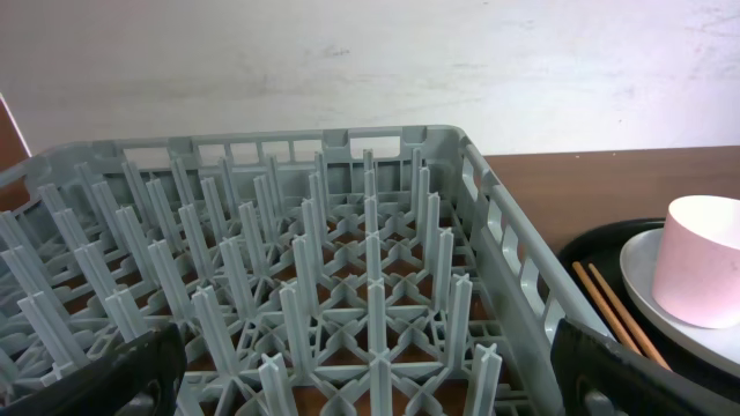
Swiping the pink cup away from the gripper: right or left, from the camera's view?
right
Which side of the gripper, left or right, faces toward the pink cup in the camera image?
right
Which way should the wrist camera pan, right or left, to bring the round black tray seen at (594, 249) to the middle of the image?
right
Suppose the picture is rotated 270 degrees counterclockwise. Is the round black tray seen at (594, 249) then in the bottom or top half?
bottom
